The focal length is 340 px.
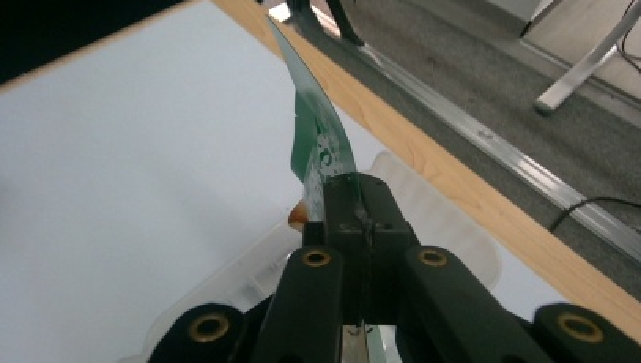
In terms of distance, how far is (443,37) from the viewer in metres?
1.454

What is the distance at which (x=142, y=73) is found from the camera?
438 millimetres

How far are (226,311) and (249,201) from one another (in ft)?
0.981

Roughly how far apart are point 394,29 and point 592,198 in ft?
3.237

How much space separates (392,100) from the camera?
130.2cm

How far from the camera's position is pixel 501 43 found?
1437mm

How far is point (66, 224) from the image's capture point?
1.113 feet

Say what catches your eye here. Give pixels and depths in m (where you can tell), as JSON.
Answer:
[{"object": "thin green packet", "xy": [320, 144]}, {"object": "clear box", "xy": [452, 237]}, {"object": "metal rail", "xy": [495, 144], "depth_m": 1.196}]

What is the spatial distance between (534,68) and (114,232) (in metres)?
1.572

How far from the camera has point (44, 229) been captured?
0.337 meters

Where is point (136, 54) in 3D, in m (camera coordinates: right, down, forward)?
(-0.245, -0.169, 0.454)

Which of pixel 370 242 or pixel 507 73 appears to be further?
pixel 507 73

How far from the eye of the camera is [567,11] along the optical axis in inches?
60.77

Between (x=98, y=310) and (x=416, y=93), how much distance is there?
1.232 m

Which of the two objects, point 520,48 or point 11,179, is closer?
point 11,179

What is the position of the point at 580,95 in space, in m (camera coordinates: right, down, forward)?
(1.005, -0.332, 1.310)

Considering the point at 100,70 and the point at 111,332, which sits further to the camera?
the point at 100,70

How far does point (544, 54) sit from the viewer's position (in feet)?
4.627
